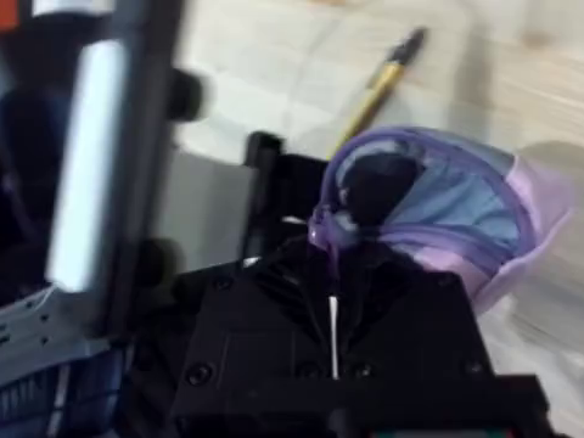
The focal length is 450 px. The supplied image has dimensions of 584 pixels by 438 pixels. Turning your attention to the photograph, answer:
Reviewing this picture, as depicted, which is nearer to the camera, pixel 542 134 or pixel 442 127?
pixel 542 134

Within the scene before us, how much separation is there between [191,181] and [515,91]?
0.771 feet

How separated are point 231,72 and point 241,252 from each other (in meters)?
0.28

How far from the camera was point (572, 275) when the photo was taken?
0.29 metres

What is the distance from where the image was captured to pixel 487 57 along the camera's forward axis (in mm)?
310

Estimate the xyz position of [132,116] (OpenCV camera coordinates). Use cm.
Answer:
(-4.7, -3.0, 13.6)

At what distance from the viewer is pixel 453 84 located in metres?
0.33

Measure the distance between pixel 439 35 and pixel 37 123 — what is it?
277mm

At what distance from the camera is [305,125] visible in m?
0.42

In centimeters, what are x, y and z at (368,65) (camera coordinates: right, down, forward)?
(6.5, -13.1, 37.3)

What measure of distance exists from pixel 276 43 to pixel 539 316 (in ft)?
1.10

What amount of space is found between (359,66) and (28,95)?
26.8 centimetres

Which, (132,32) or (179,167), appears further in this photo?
(179,167)

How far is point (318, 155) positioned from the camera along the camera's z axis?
1.374ft

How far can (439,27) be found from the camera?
329 mm

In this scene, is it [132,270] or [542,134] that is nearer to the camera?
[132,270]

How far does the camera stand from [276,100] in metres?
0.44

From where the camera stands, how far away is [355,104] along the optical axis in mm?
385

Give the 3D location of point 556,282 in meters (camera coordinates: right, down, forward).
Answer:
(0.185, 0.045, 0.298)

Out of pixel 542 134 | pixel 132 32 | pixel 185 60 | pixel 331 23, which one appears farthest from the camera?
pixel 185 60

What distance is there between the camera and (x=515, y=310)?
0.32 meters

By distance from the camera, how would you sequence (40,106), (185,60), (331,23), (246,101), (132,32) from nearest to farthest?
(132,32)
(40,106)
(331,23)
(246,101)
(185,60)

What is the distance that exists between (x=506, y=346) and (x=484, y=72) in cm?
20.5
